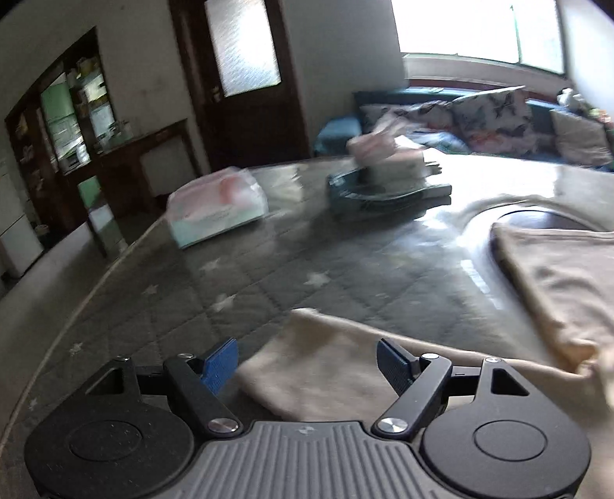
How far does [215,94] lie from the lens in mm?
2148

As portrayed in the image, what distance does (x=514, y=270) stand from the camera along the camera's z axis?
217 mm

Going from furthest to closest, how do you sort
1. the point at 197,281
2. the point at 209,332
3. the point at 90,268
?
the point at 90,268
the point at 197,281
the point at 209,332

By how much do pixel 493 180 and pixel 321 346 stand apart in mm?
398

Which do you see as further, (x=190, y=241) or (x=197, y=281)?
(x=190, y=241)

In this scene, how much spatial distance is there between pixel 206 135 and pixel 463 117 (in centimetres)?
194.7

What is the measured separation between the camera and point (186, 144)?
2.117 metres

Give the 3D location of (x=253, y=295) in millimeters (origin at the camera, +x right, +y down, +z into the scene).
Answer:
(-48, 41, 255)

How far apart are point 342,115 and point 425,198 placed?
70.34 inches

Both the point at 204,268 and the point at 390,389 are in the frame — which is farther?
the point at 204,268

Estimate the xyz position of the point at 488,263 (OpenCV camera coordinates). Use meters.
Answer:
(0.172, 0.011, 0.238)

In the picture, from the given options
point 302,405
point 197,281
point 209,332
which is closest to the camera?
point 302,405

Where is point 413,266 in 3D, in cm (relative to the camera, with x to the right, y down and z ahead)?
(9.7, 1.4, 25.1)

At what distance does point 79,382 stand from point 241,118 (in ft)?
7.760

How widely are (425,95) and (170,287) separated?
197.3cm

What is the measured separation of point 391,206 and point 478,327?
190 millimetres

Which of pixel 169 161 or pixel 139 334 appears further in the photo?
pixel 169 161

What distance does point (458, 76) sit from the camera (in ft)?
6.636

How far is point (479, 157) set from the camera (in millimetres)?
485

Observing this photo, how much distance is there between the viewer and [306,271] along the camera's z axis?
0.891 ft

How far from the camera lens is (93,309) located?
0.279 meters

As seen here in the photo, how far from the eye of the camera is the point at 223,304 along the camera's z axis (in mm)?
250

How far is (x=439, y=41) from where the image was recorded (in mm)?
1999
